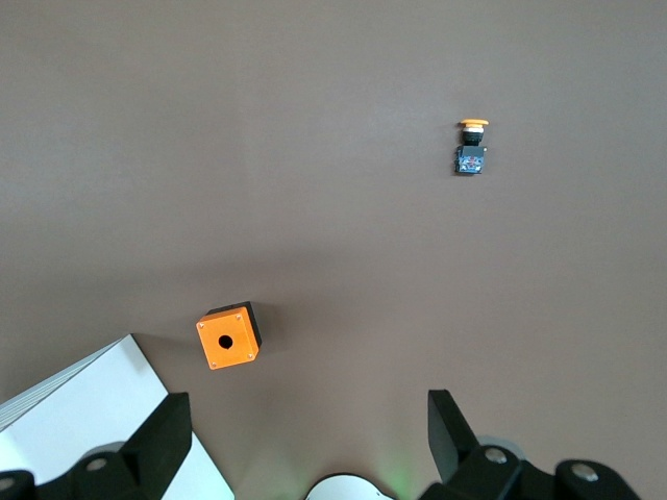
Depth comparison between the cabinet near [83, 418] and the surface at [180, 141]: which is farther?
Probably the surface at [180, 141].

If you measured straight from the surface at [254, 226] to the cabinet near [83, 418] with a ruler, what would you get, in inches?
Roughly 13.4 in in a straight line.

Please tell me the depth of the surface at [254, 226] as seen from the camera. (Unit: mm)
I'd estimate 638 mm.

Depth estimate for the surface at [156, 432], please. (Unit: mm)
The camera is 122 mm from the surface at [156, 432].

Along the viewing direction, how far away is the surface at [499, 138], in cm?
Roughly 61.1 cm from the viewpoint.

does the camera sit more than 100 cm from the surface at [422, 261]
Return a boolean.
False

